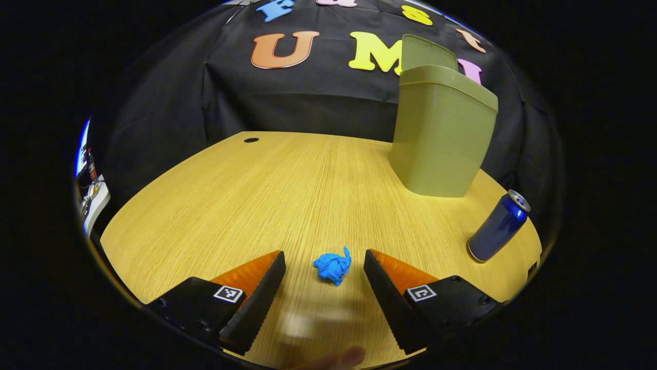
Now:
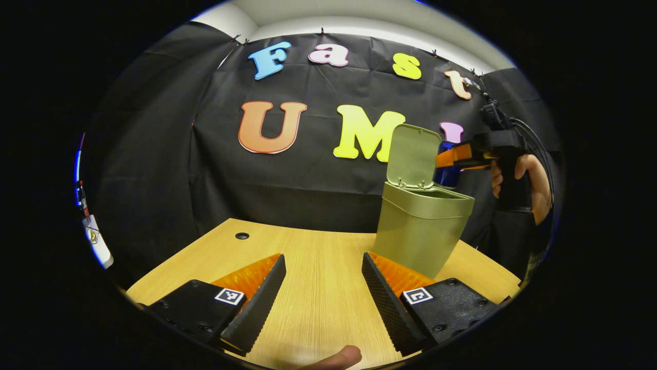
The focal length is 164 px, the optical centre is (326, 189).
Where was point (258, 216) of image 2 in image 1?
[270, 123]
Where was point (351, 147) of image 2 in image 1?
[367, 61]
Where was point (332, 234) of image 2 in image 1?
[347, 140]
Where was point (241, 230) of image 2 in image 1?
[250, 137]
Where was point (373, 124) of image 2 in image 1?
[389, 47]
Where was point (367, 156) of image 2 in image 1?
[385, 69]
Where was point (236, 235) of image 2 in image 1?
[245, 140]
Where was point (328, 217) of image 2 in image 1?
[344, 126]
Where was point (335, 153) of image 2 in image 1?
[351, 65]
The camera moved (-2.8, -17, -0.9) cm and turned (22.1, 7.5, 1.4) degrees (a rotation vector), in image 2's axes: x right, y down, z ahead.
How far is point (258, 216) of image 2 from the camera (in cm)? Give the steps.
In image 1: (270, 123)
Lens distortion: too large to triangulate
Depth by eye ≈ 64.5 cm
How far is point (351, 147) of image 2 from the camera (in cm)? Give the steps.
In image 1: (367, 61)
Lens distortion: too large to triangulate
Depth by eye ≈ 67.1 cm
